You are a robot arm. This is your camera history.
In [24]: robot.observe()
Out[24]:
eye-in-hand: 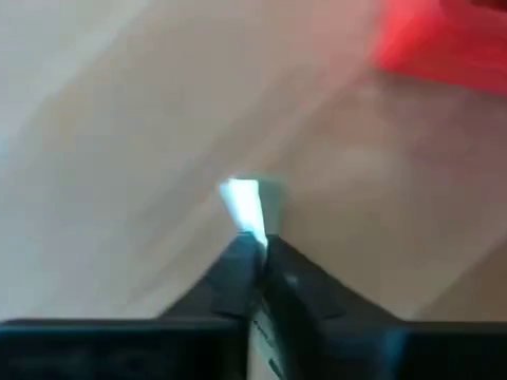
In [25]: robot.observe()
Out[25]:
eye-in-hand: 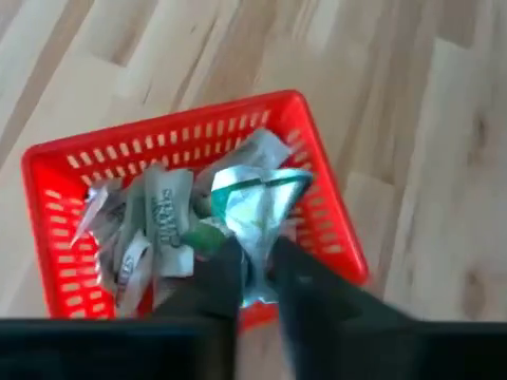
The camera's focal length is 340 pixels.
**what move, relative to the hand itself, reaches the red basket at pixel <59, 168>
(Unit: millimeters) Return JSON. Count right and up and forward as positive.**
{"right_mm": -101, "up_mm": 6, "forward_mm": 77}

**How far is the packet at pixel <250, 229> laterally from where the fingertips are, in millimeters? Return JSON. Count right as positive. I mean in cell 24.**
{"right_mm": -4}

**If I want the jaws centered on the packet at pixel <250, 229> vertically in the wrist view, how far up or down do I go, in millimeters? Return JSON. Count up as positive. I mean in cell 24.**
{"up_mm": 7}

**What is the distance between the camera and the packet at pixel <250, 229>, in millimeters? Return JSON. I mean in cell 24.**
{"value_mm": 110}

